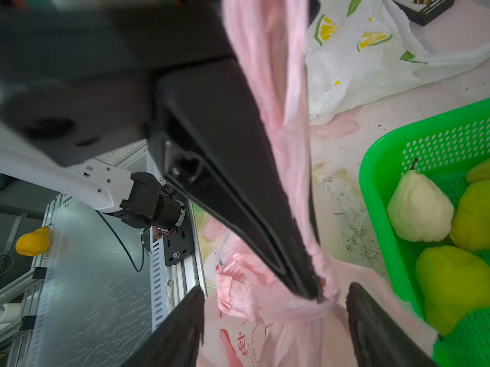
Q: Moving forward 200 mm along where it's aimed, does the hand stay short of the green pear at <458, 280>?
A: No
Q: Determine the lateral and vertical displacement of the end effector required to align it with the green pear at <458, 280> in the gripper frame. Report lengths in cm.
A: In the end effector's frame, pointing the fingers straight at the green pear at <458, 280> calls for a shift of 18.8 cm right and 9.3 cm down.
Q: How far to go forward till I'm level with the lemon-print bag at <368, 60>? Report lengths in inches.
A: Around 13.6 in to go.
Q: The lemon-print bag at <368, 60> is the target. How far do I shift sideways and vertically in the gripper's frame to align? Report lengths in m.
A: Move the gripper 0.163 m right and 0.101 m up.
